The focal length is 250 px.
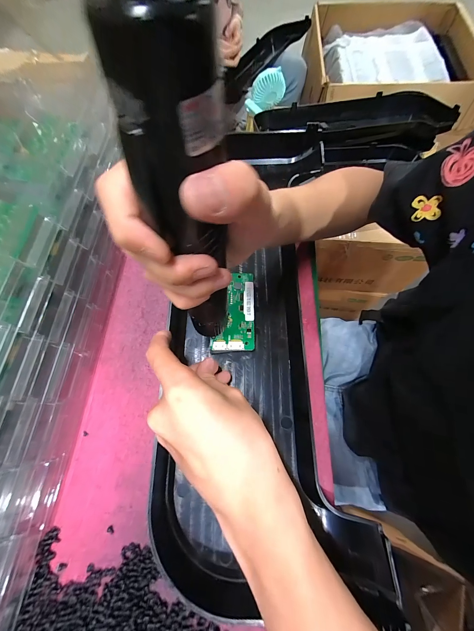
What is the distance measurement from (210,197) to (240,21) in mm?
1411

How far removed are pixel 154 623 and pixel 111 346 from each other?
238mm

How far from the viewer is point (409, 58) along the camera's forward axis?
99.3 centimetres

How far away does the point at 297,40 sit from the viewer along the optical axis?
981 millimetres

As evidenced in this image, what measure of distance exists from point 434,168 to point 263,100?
757 millimetres

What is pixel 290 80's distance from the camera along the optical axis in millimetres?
1014

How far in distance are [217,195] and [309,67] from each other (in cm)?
139.7

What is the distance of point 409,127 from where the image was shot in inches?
25.63

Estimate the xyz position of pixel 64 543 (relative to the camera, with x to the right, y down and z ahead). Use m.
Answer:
(-0.153, 0.203, 0.219)

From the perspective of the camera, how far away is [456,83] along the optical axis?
78.8 cm

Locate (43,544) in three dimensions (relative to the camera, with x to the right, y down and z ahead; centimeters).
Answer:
(-17.2, 20.4, 22.0)

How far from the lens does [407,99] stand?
0.688 metres

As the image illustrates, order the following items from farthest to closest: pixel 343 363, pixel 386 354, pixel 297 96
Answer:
1. pixel 297 96
2. pixel 343 363
3. pixel 386 354

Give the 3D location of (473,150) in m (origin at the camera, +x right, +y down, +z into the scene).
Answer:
(0.206, -0.144, 0.215)

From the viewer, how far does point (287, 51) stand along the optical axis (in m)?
0.983

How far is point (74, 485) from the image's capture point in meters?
0.233

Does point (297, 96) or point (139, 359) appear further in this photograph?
point (297, 96)

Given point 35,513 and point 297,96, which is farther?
point 297,96

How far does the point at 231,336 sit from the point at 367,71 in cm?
138.2

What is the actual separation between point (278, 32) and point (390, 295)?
1.169 meters

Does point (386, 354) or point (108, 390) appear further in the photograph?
point (386, 354)

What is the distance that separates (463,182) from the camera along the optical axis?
222 mm

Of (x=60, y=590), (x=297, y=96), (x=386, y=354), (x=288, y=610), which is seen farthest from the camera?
(x=297, y=96)
